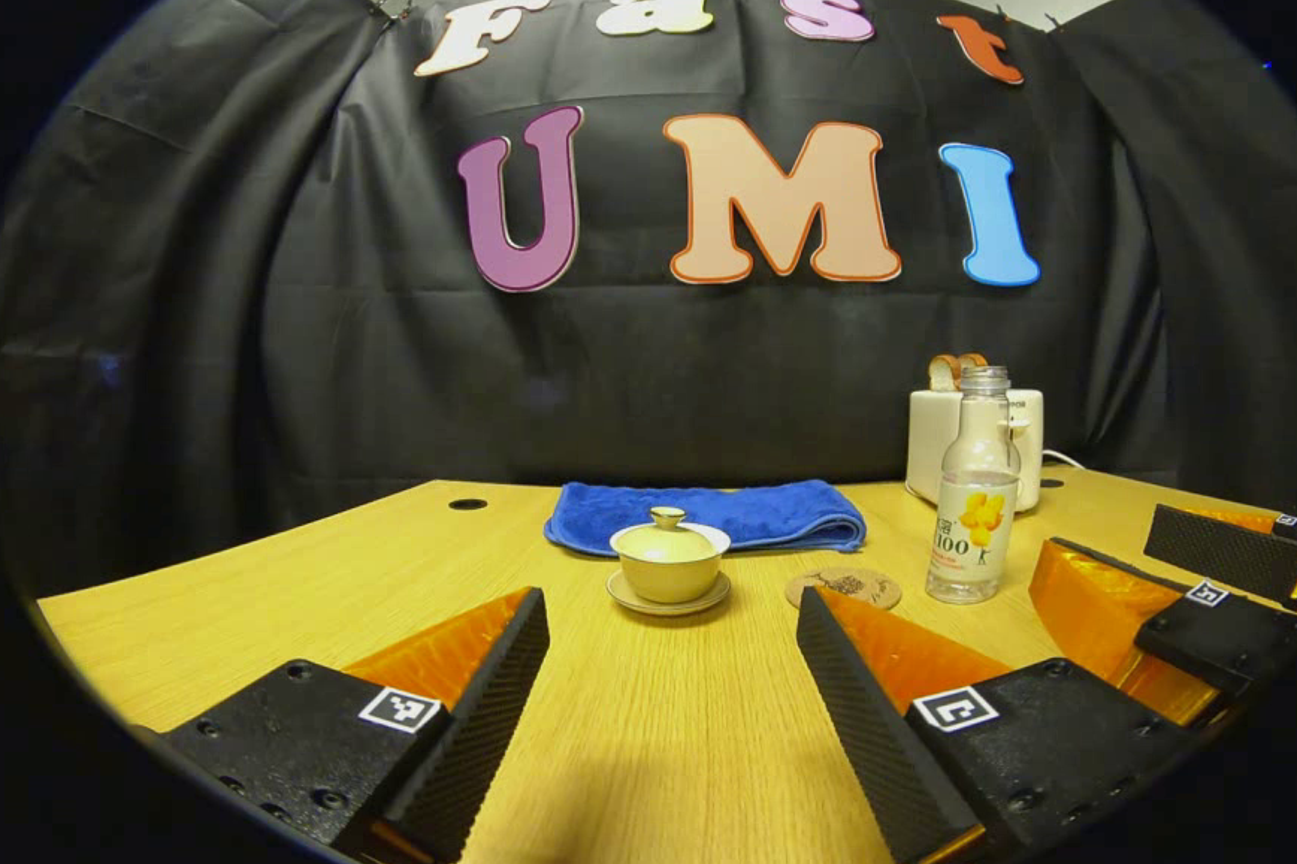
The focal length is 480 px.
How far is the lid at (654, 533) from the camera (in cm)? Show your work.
Physical size ≈ 5.9 cm
Opposite edges: (616, 533), (703, 533)
Size in pixels = 703 − 616 = 87 px
Distance from the camera = focal length × physical size / size in pixels = 480 × 5.9 / 87 = 32.6 cm
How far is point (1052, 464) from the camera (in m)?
0.647
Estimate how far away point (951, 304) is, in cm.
63.3
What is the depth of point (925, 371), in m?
0.643
